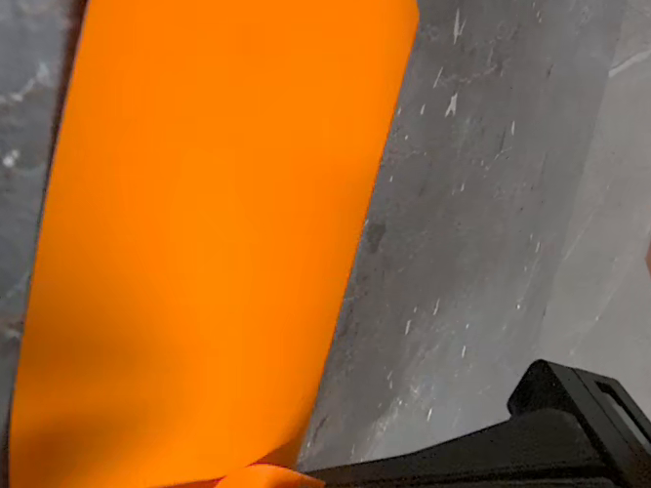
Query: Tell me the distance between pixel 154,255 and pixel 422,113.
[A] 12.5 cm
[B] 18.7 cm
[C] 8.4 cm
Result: A
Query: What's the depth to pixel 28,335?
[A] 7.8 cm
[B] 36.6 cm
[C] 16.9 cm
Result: A
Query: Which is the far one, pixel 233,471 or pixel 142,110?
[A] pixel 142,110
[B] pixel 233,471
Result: B
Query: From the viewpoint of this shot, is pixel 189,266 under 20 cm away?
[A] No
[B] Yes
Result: B
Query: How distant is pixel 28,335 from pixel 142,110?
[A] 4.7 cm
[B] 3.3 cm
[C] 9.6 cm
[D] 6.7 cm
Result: B
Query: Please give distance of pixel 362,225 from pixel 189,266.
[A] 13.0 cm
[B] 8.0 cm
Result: B
